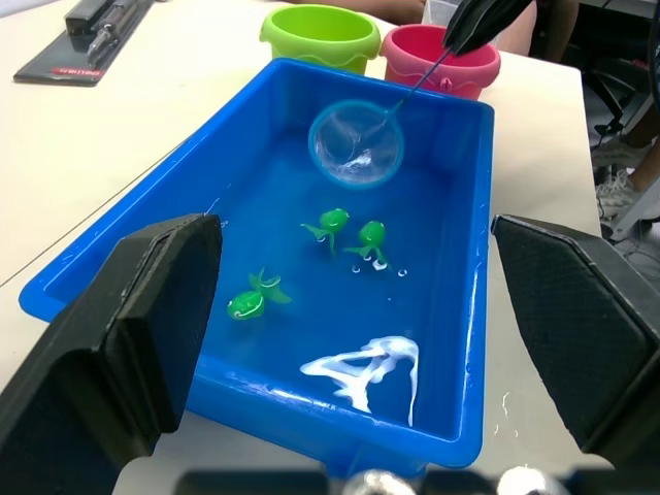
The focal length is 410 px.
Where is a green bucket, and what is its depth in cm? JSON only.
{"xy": [315, 43], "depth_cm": 35.3}
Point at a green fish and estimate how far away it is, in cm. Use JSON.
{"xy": [249, 304], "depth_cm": 23.6}
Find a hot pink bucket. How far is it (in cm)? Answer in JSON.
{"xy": [448, 77], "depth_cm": 34.2}
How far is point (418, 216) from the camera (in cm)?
31.8
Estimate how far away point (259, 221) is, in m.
0.303
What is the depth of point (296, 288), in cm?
26.1
